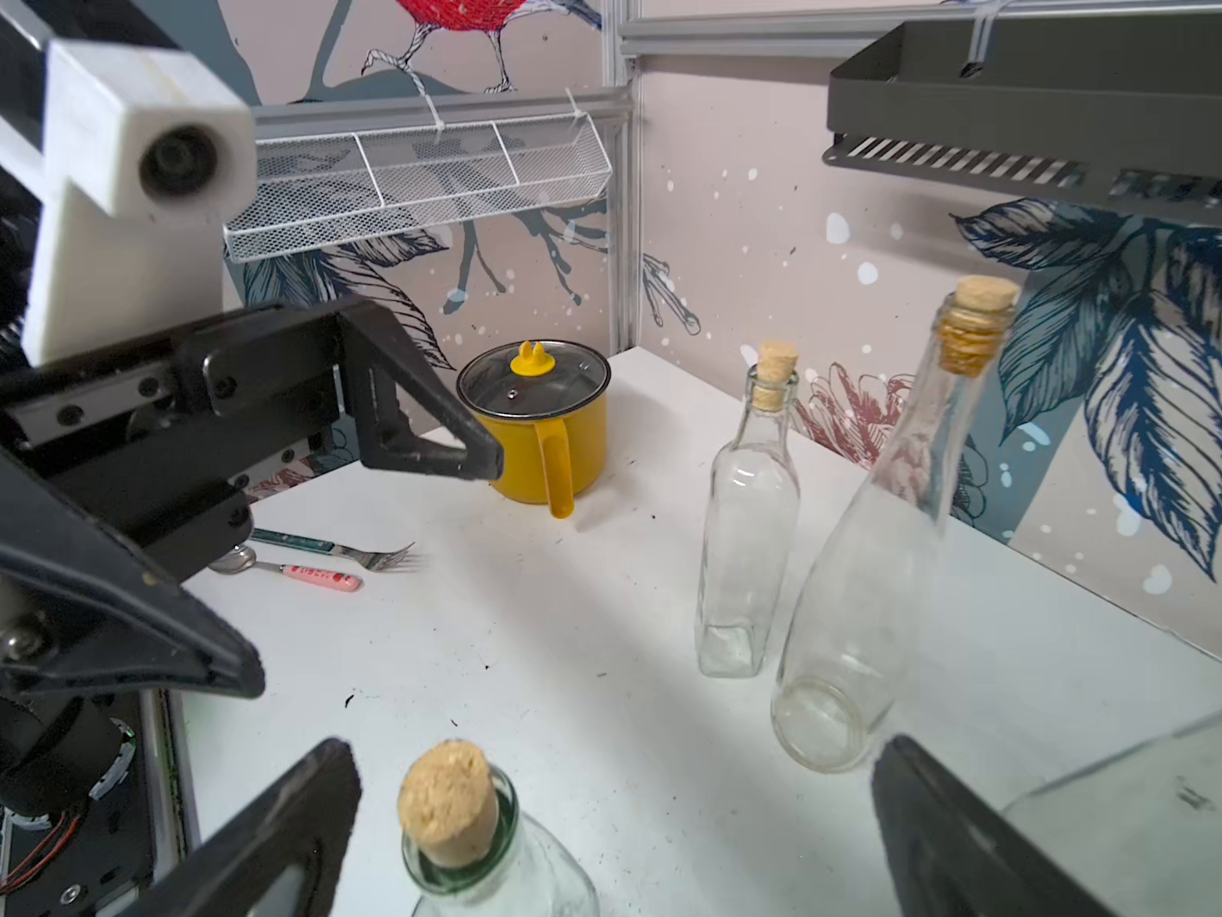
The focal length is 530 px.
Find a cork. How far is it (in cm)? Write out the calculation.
Position in the image: (445, 803)
Opposite edges: (399, 816), (494, 794)
Span in the image = √((494 - 399)² + (816 - 794)²) = 98 px
Real span ≈ 2.2 cm
Distance = focal length × real span / span in the image = 530 × 2.2 / 98 = 11.9 cm
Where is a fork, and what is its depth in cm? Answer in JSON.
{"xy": [378, 561], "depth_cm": 55.3}
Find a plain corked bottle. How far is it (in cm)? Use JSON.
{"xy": [862, 600], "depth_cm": 28.2}
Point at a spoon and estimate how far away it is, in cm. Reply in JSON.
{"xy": [320, 578], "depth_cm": 52.9}
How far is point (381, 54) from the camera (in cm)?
57.8
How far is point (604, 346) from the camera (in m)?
0.962
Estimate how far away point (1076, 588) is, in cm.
51.4
